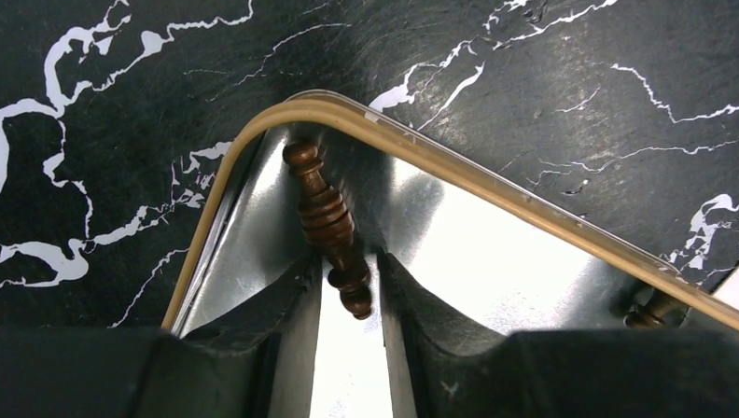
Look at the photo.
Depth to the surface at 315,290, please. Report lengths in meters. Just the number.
0.13
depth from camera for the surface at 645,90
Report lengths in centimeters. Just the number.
14
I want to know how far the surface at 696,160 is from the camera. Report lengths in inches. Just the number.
6
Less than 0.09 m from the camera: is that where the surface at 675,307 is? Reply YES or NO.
NO
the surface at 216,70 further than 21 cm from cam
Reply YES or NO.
NO
